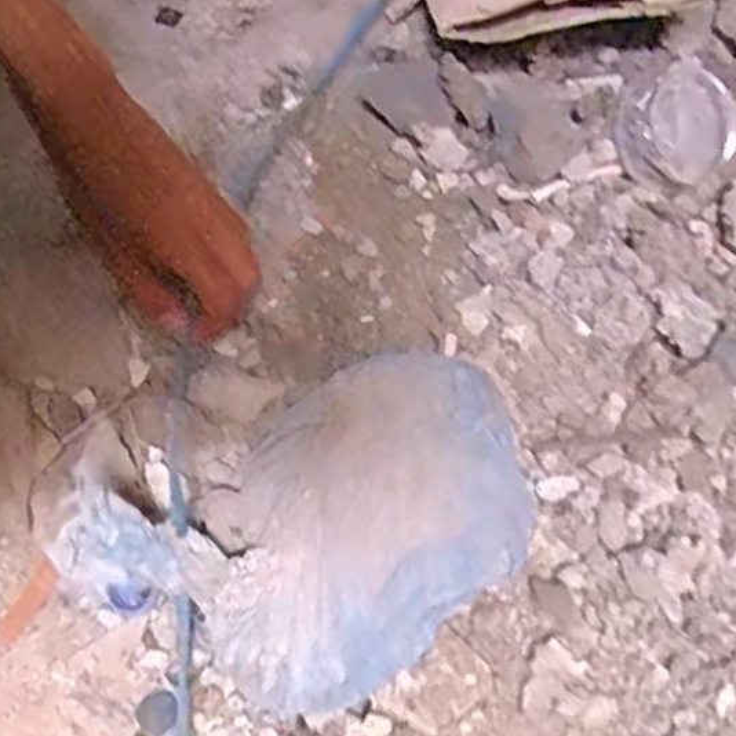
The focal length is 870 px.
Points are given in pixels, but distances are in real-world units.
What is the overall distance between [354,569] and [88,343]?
0.893ft

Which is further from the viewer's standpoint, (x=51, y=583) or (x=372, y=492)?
(x=51, y=583)

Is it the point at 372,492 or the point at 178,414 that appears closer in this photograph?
the point at 372,492

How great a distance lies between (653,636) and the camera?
48.5cm

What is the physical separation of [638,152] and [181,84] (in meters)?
0.351

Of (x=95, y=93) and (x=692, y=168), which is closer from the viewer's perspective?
(x=95, y=93)

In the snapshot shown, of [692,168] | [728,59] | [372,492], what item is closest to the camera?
[372,492]

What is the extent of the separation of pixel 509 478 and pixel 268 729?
0.680 feet

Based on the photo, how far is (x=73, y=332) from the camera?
1.969 feet

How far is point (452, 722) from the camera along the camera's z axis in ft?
1.462

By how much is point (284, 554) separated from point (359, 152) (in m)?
0.327

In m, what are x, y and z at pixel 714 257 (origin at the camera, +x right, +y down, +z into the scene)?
(0.248, -0.079, 0.644)

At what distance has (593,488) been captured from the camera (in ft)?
1.656

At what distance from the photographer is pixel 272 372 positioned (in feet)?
1.912

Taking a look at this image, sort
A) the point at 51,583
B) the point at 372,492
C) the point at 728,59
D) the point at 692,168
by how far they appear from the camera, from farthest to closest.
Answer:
the point at 728,59, the point at 692,168, the point at 51,583, the point at 372,492

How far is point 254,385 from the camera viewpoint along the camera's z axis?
58.1cm

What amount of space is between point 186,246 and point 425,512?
0.208 meters

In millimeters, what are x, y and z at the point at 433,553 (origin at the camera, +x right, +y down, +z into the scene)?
(32, 91, 425)

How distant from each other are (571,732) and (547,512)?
0.120 m

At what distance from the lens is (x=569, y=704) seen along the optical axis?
46.8 centimetres

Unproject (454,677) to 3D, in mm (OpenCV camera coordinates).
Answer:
(45, 160, 444)

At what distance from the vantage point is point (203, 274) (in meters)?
0.510

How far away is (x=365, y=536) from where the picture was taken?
44.4 cm
